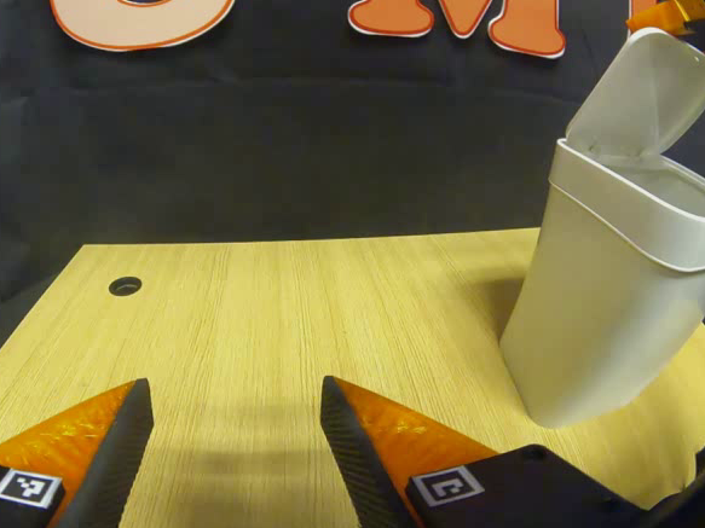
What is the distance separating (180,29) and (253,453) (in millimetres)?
560

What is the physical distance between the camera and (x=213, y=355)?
418mm

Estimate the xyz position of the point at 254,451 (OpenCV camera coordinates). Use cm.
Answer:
(-7.5, 20.2, 31.8)

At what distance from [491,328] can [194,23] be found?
1.946 ft

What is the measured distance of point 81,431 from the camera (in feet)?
0.299

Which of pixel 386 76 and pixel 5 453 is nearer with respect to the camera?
pixel 5 453

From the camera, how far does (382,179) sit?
0.600 meters

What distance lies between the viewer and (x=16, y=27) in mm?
279

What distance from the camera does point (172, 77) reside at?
0.415 meters

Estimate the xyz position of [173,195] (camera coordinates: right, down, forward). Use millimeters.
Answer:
(-272, -119, 538)

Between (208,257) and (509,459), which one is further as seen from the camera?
(208,257)

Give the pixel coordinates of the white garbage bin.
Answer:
[608,286]

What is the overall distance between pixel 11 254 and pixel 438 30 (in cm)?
81.4

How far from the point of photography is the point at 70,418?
0.097 meters

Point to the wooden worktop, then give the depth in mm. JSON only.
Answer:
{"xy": [256, 323], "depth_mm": 477}

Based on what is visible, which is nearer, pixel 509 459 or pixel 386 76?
pixel 509 459

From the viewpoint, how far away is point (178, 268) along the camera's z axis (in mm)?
554

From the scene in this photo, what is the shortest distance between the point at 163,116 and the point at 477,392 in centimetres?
56.3

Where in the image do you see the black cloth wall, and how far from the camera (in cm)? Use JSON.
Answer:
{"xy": [235, 141], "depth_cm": 50.4}

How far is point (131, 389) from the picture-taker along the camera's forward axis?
0.126m
